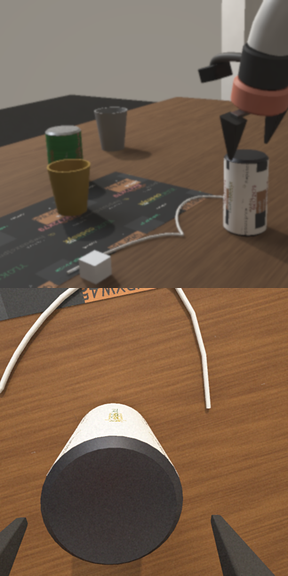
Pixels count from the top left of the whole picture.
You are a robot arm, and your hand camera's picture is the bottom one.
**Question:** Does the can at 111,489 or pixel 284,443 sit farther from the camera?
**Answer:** Pixel 284,443, it's more distant.

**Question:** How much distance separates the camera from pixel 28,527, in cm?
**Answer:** Close to 24.5 cm.

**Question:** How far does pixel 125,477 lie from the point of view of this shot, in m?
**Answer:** 0.113 m from the camera.

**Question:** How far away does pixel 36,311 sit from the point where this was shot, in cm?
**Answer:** I'd estimate 20.2 cm.

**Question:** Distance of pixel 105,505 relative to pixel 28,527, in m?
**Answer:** Around 0.169 m.

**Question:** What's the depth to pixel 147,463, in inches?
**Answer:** I'd say 4.4 in.

